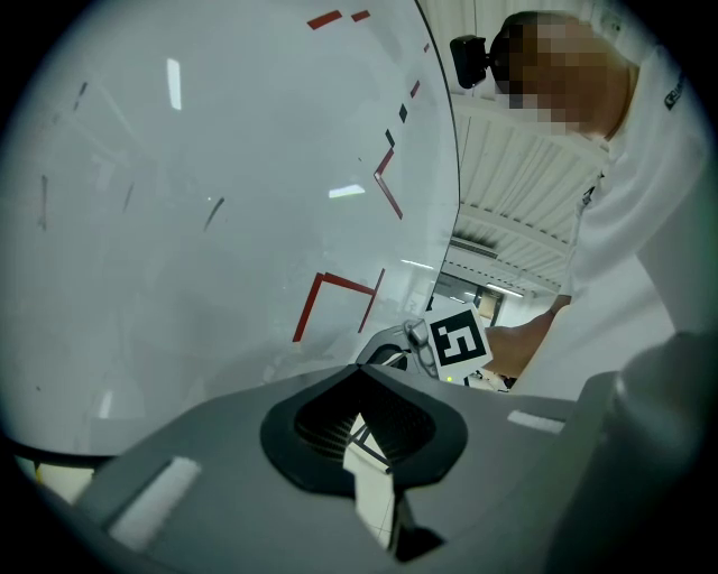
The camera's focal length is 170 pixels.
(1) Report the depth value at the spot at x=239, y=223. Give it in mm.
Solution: 97 millimetres
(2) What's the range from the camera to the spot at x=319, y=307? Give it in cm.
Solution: 19.2 centimetres
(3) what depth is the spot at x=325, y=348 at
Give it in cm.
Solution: 22.8 centimetres
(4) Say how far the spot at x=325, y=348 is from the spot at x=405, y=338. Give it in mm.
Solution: 112 millimetres
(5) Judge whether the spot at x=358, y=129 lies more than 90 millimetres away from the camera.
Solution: Yes
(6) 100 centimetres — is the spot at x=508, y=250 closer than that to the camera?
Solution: No
